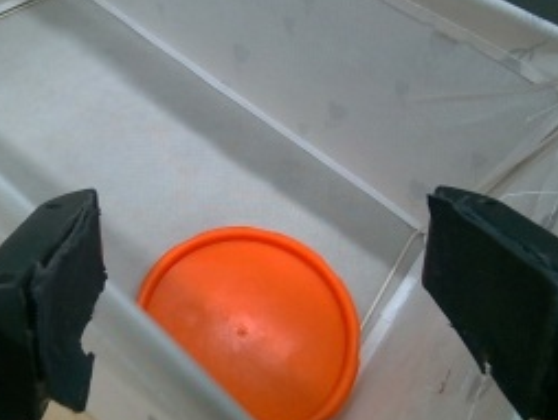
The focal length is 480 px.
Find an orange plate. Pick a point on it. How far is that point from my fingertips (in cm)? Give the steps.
Where the fingertips would meet: pixel (261, 210), depth ≈ 11.2 cm
Orange plate: pixel (244, 295), depth ≈ 33.2 cm
Forward = object depth - fingertip depth = 33.2 - 11.2 = 22.0 cm
Right of the fingertips ≈ 0.6 cm
Down from the fingertips ≈ 7.2 cm
Distance = sqrt(forward^2 + right^2 + down^2) = sqrt(22.0^2 + 0.6^2 + 7.2^2) = 23.2 cm
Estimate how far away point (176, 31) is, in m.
0.459
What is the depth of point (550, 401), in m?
0.069
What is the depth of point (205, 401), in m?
0.124
